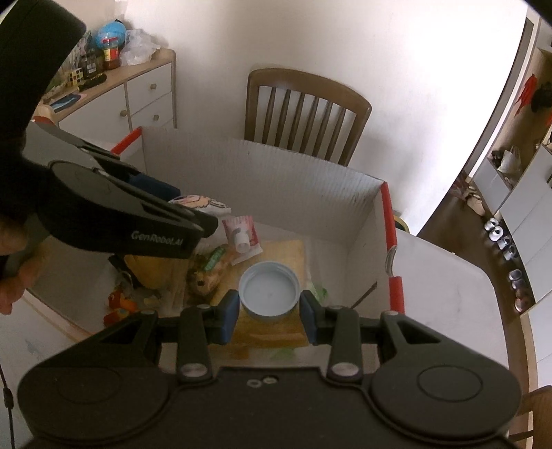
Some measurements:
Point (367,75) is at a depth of 72.6 cm.
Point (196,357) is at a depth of 6.2 cm.
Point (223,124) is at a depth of 100.6 cm.
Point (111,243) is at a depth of 8.1 cm.
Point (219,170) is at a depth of 26.9 cm.
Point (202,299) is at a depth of 18.5 cm.
